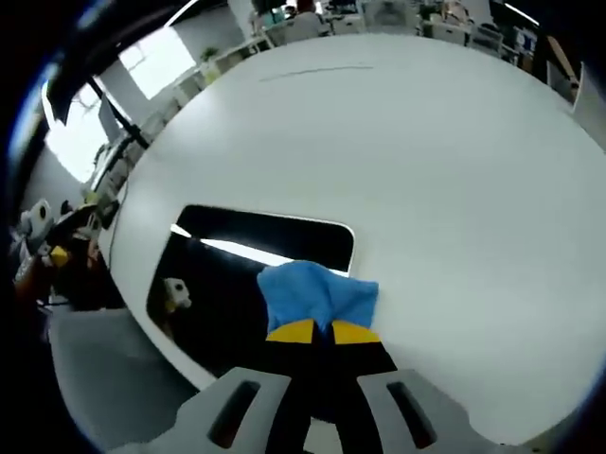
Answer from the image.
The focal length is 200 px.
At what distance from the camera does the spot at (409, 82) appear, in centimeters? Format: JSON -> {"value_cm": 24.7}
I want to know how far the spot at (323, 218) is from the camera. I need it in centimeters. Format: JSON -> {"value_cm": 16.8}
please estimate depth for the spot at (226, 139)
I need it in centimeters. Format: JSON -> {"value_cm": 28.6}
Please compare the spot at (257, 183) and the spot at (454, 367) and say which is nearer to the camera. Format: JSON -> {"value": "spot at (454, 367)"}
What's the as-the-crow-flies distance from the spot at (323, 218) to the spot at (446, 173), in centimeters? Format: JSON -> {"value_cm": 12.9}
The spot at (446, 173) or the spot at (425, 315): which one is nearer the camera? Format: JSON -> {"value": "spot at (425, 315)"}
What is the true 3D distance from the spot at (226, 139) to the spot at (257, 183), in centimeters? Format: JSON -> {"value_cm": 14.9}
